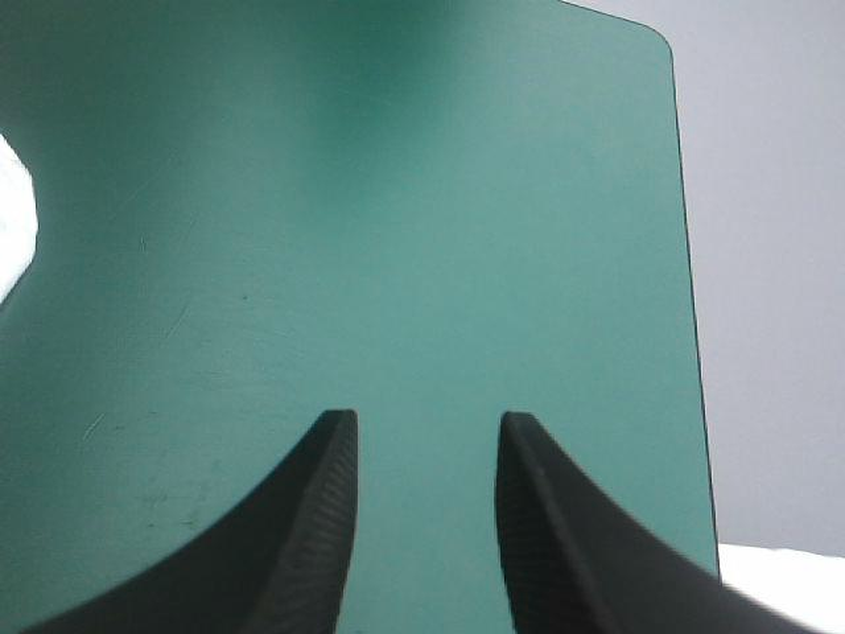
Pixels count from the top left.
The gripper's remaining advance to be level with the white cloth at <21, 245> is 11 in.
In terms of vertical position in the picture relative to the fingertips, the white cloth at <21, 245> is further up.
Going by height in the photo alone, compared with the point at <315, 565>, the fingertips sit higher.
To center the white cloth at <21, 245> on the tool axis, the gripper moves 10 in to the left and 2 in down.
